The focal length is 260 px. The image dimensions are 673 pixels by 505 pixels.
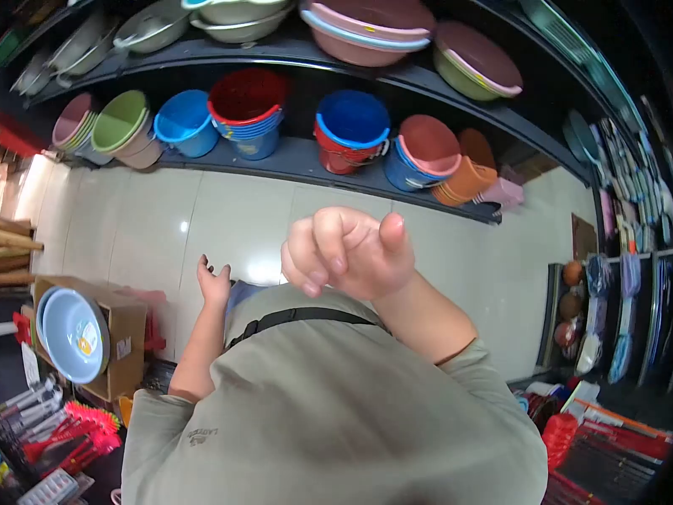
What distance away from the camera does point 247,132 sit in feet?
3.345

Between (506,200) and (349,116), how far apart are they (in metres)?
1.161

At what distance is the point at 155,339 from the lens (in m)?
1.221

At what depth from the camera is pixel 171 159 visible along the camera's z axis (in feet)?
4.308

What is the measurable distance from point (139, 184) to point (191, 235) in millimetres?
528

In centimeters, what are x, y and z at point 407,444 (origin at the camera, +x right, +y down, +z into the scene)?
(6.0, 15.4, 16.1)

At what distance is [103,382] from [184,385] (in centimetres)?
62.9

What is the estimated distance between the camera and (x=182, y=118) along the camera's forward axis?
1077 mm

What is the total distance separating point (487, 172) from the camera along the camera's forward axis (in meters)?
1.277

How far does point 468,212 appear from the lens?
5.627ft

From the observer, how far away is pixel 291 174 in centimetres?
146.0

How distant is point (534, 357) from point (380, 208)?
6.740 ft

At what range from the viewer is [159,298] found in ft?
3.932

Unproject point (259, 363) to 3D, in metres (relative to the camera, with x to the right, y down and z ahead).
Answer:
(-0.090, 0.134, 0.282)

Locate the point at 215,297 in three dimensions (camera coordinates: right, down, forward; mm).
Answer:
(-246, 91, 485)

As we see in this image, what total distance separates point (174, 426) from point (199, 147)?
1.504 metres

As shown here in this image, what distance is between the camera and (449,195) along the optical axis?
58.62 inches
